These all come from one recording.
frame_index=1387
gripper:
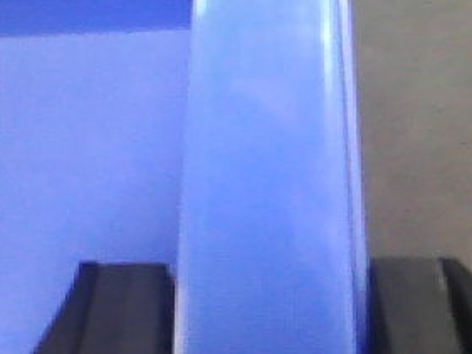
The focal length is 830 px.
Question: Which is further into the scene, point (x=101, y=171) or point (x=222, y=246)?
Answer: Point (x=101, y=171).

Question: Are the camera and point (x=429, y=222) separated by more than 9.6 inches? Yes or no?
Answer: Yes.

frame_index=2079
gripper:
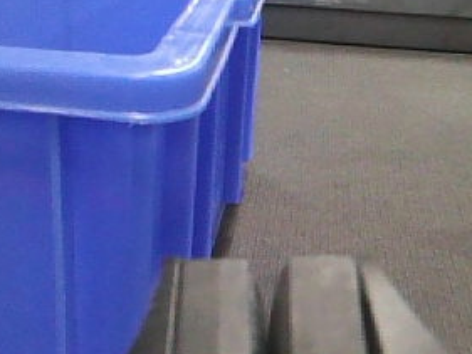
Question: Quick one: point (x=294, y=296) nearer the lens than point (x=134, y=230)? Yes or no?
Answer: Yes.

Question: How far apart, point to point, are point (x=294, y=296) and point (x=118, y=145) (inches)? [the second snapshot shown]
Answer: 5.9 inches.

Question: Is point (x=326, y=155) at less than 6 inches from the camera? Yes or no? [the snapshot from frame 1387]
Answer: Yes.

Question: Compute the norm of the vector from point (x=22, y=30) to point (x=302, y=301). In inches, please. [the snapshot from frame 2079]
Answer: 19.7 inches.

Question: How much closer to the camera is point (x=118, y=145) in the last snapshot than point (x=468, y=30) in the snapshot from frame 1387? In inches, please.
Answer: 11.5 inches.

